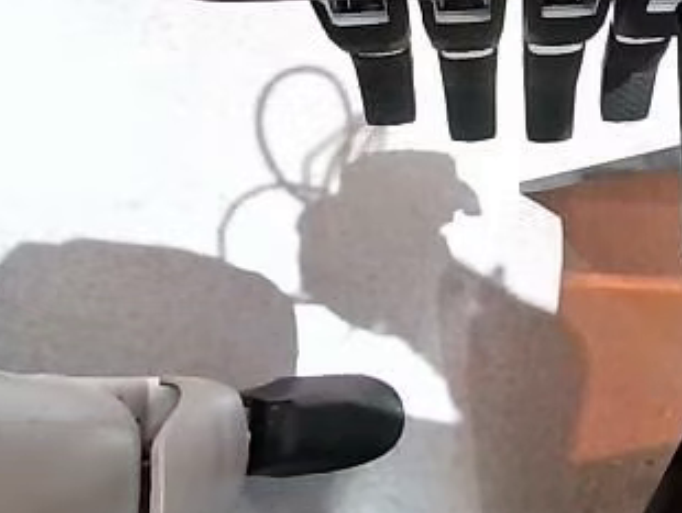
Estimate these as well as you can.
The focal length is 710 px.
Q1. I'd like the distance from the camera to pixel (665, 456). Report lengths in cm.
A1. Pixel (665, 456) sits about 53.1 centimeters away.

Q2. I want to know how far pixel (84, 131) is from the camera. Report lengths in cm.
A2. About 55.8 centimeters from the camera.

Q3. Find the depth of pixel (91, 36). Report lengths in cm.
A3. Depth: 57.0 centimeters.

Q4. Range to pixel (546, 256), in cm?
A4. I'd say 55.1 centimeters.

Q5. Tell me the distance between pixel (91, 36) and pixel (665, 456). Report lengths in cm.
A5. Somewhere around 54.5 centimeters.

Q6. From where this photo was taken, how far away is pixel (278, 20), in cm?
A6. I'd estimate 57.7 centimeters.

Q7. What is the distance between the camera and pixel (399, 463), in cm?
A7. Depth: 52.1 centimeters.

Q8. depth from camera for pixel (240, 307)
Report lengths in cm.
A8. It's roughly 53.8 centimeters from the lens.

